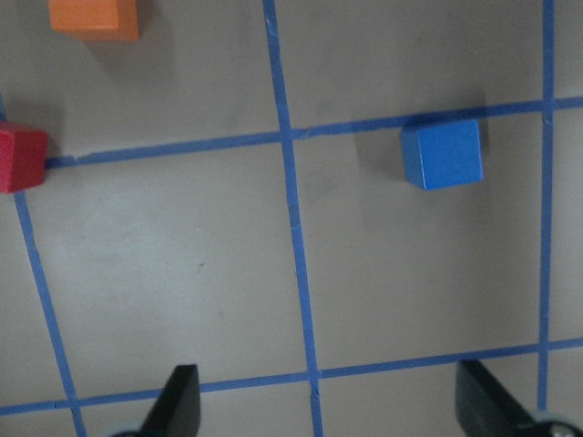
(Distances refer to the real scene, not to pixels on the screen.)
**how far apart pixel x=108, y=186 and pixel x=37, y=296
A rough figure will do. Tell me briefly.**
About 13 cm apart.

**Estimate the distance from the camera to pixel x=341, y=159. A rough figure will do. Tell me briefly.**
Maybe 38 cm.

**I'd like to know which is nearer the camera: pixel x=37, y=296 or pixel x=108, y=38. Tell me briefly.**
Pixel x=108, y=38 is nearer.

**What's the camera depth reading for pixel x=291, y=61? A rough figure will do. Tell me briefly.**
Its depth is about 36 cm.

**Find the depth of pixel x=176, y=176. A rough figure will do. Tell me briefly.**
About 38 cm from the camera.

